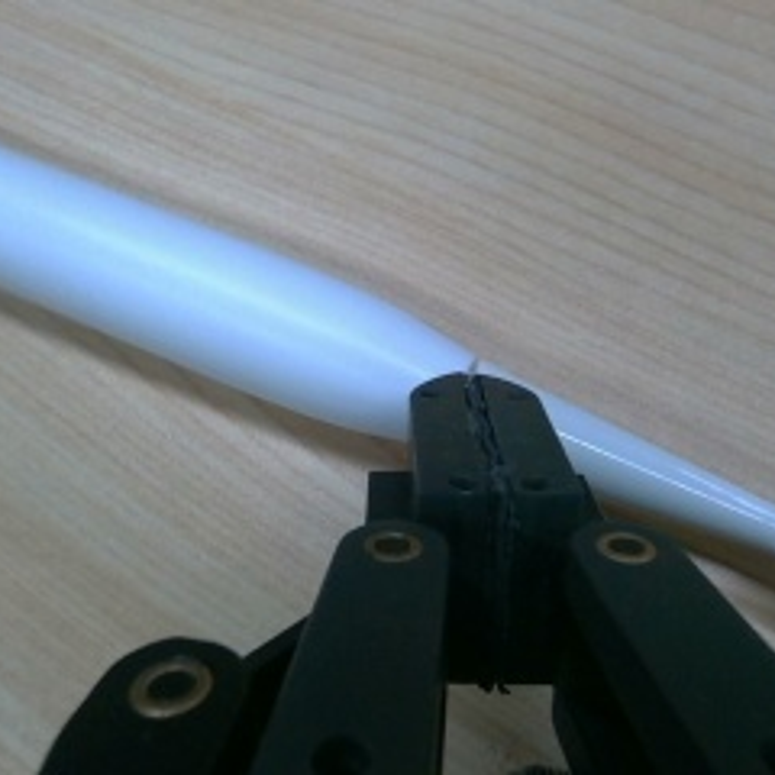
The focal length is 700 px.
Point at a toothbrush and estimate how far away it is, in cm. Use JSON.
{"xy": [195, 295], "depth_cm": 12.2}
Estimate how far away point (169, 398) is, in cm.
13.3
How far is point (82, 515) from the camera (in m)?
0.13
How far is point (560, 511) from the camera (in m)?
0.07
